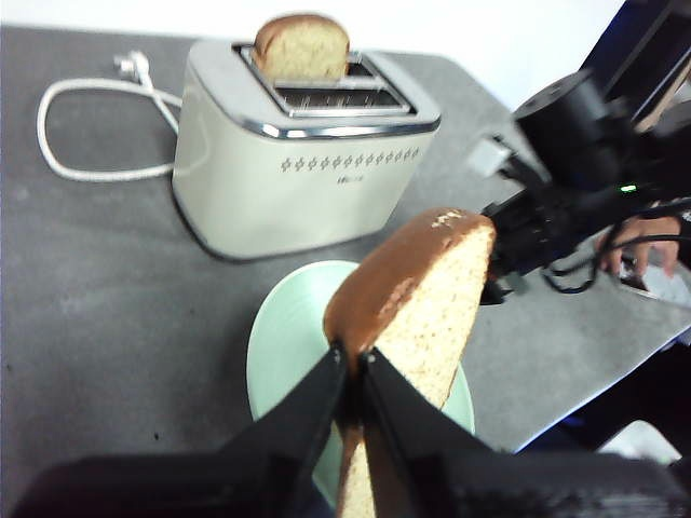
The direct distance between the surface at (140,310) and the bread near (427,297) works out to 0.383 m.
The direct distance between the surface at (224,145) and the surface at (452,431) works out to 0.377 m.
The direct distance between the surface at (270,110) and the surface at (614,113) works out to 0.268 m.
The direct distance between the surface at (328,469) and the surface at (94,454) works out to 0.339 m.
